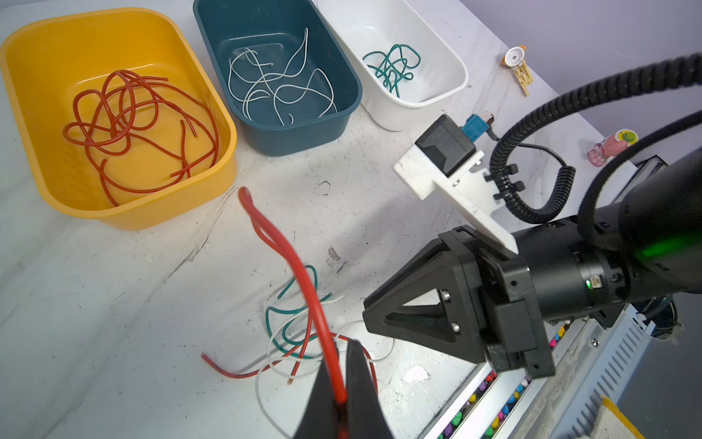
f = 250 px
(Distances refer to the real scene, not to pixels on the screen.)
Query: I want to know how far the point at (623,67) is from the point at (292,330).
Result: 29.2 in
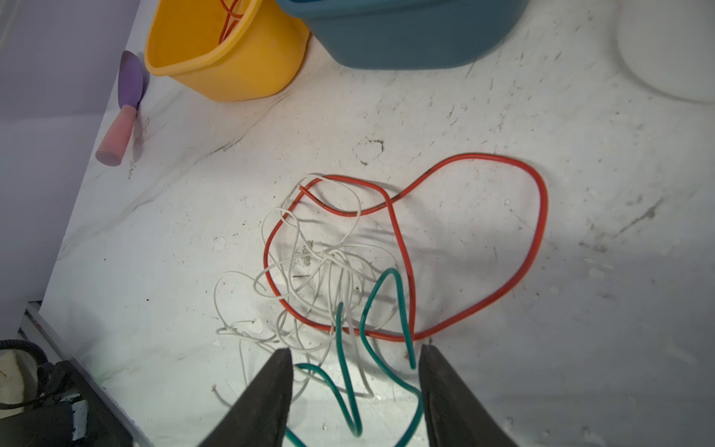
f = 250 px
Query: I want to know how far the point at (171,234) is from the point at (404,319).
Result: 10.6 in
